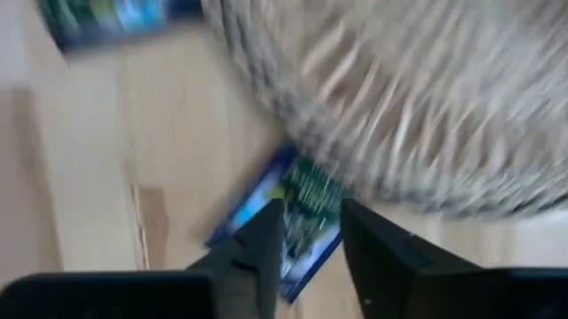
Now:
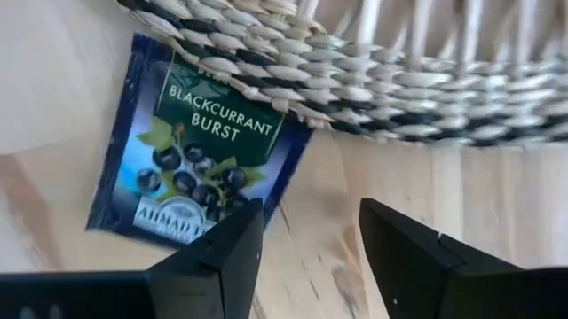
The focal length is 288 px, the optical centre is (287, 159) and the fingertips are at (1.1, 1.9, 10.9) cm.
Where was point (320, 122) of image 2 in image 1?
[370, 194]
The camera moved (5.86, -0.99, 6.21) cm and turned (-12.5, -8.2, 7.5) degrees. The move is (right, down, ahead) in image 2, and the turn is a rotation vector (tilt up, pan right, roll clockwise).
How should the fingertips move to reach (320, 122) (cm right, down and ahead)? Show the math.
Match in image 1: (370, 194)
Lens distortion: small
Corrected for the turn = (370, 194) rotated by (12.5, 8.2, -7.5) degrees = (417, 117)
Parallax in x = 417 - 320 = 97 px
Pixels from centre = 417 - 287 = 130 px
Depth = (focal length * move right - pixels from centre * move ahead) / parallax = (288 * 5.86 - 130 * 6.21) / 97 = (1687.68 - 807.3) / 97 = 880.38 / 97 = 9.1 cm
Right of the camera = (x - centre x) * depth / focal length = (320 - 287) * 9.1 / 288 = 1.0 cm
Down from the camera = (y - centre y) * depth / focal length = (122 - 159) * 9.1 / 288 = -1.2 cm
Offset = (right, down, depth) - fingertips = (1.0, -1.2, 9.1) - (1.1, 1.9, 10.9) = (-0.1, -3.1, -1.8) cm
Is that point where the fingertips would close? no
